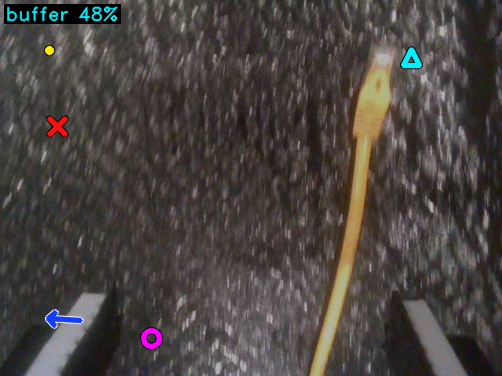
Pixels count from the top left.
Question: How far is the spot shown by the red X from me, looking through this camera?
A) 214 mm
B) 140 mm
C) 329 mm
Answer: A

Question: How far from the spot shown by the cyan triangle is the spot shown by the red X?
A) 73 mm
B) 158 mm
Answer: B

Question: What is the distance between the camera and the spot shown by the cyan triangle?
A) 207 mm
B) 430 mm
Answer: A

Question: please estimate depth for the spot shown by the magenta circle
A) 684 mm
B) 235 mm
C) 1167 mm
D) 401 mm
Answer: B

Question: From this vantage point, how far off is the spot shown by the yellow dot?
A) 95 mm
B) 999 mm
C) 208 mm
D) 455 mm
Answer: C

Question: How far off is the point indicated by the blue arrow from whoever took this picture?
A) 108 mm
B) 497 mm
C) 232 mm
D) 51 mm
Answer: C

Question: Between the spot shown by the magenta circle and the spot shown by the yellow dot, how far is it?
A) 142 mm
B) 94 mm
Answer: A

